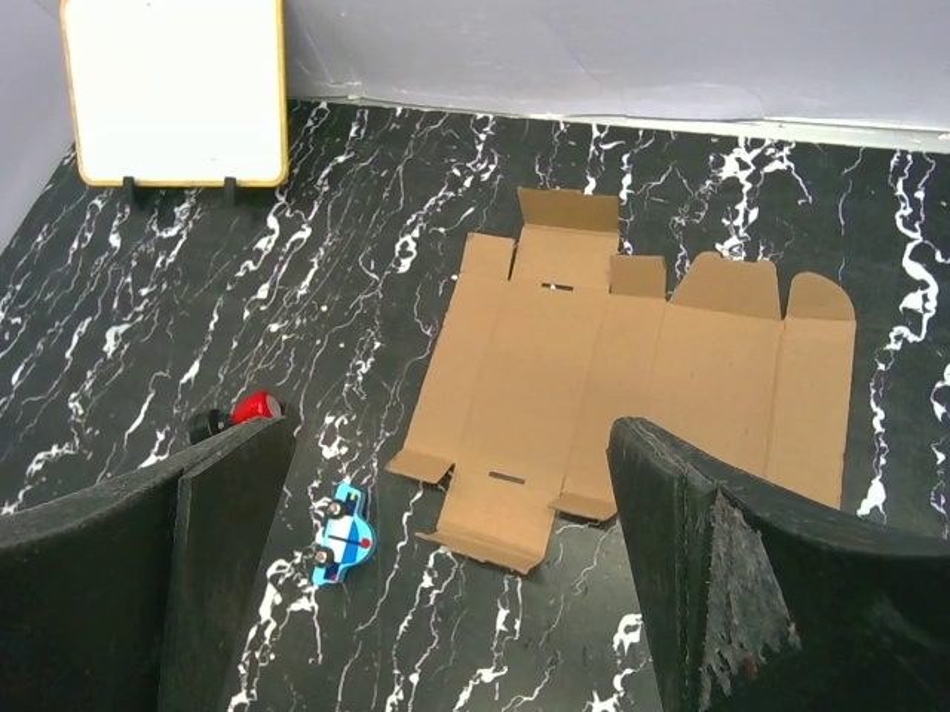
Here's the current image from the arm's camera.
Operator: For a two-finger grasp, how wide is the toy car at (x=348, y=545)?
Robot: 0.043 m.
